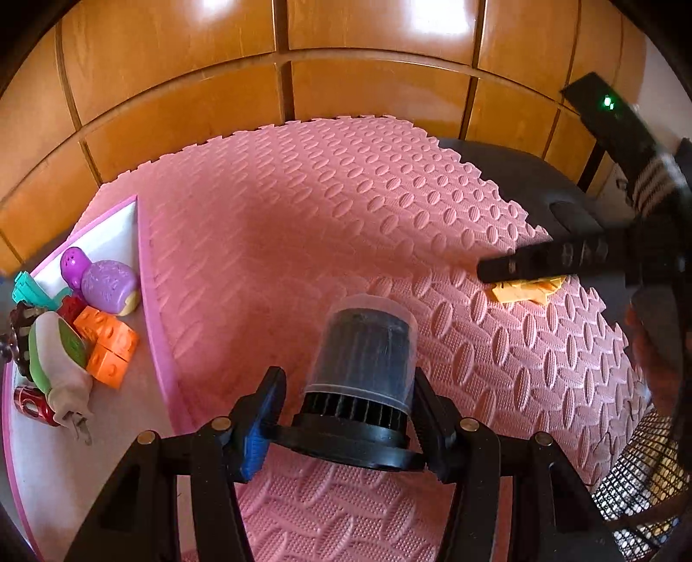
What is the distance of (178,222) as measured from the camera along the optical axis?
211mm

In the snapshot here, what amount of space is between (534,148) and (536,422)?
810 mm

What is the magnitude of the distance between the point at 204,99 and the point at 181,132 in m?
0.070

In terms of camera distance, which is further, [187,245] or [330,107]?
[330,107]

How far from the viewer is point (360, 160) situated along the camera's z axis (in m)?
0.279

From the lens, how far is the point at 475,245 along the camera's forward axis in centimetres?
20.0

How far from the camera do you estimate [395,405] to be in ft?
0.263

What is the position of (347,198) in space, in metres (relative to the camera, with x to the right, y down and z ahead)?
(0.003, -0.095, 0.230)

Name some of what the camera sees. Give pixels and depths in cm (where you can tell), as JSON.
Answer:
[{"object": "pink-rimmed white tray", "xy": [108, 234]}, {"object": "black mesh basket", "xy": [645, 484]}, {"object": "clear plastic cap", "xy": [361, 359]}, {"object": "wooden panelled wall", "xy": [368, 87], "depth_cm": 35.8}, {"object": "pink foam mat", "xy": [303, 225], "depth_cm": 20.7}]

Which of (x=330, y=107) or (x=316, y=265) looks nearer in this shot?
(x=316, y=265)

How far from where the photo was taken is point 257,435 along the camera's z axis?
2.93 inches

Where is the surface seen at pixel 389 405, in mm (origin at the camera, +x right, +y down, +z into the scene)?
(14, 33, 79)

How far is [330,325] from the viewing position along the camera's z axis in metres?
0.107

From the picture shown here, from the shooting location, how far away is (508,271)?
0.446 ft

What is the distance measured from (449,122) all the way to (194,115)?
50.0 centimetres

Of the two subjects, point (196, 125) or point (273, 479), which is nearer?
point (273, 479)

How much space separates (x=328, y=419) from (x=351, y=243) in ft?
0.480

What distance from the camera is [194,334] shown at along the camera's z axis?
14.6 centimetres
